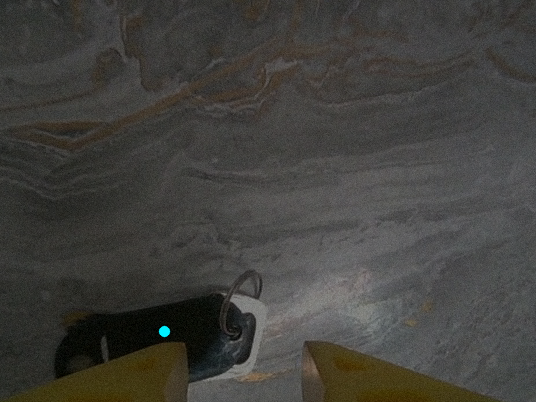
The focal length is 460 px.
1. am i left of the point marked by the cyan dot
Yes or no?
No.
